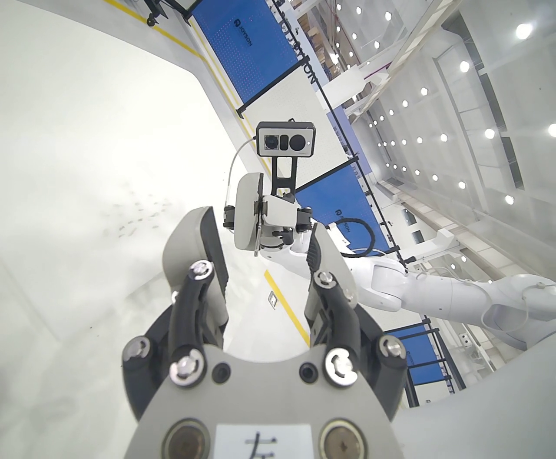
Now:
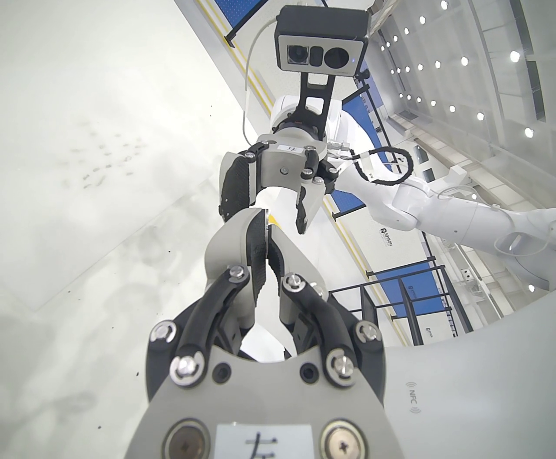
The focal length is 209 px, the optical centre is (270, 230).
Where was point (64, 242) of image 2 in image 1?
[96, 281]
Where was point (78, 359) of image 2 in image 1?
[89, 391]
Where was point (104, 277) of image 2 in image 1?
[122, 316]
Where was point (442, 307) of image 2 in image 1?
[441, 376]
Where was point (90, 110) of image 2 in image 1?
[132, 174]
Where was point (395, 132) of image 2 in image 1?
[383, 196]
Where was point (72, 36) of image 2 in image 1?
[124, 114]
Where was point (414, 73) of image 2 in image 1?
[399, 147]
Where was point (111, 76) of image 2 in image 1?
[151, 148]
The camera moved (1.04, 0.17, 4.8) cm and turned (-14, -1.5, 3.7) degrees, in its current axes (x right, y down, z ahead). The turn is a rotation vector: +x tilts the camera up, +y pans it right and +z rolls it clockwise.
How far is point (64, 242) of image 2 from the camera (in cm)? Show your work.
In image 1: (96, 281)
Lens distortion: too large to triangulate
Depth ≈ 18.1 cm
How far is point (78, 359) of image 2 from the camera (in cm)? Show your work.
In image 1: (89, 391)
Lens distortion: too large to triangulate
Depth ≈ 16.5 cm
